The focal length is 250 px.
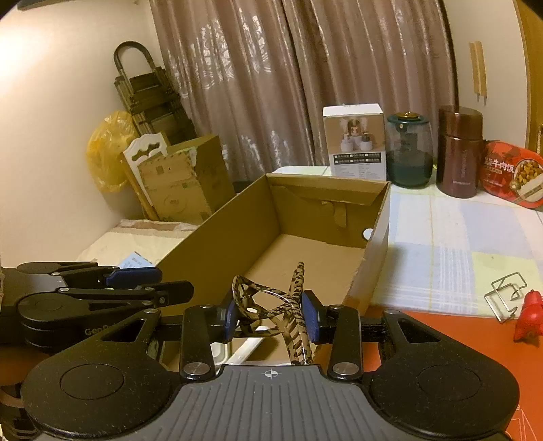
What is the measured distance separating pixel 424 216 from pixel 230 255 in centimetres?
37.6

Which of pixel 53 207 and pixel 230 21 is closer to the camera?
pixel 53 207

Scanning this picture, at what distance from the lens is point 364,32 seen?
0.956m

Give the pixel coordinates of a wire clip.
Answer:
(505, 295)

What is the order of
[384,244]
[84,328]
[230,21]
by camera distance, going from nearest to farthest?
[84,328] < [384,244] < [230,21]

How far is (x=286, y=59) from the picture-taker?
121.8cm

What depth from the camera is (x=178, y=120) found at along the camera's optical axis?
1.730 meters

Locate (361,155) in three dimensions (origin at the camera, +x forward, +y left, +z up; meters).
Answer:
(0.520, -0.201, 0.176)

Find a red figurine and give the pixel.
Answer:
(529, 317)

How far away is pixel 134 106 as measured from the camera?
137.0cm

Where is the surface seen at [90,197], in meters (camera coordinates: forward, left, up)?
(1.281, 1.129, 0.230)

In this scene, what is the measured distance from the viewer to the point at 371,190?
333mm

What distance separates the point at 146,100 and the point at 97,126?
1.350 feet

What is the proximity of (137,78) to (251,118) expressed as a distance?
35.82 inches

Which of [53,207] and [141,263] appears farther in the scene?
[53,207]

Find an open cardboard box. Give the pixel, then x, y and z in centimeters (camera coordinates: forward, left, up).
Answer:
[237,224], at (39.1, 5.2, 1.6)

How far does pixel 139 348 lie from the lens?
2.41 inches

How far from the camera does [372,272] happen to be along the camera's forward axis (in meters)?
0.281

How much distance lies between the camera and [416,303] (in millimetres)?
298

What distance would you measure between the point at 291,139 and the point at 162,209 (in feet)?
3.008
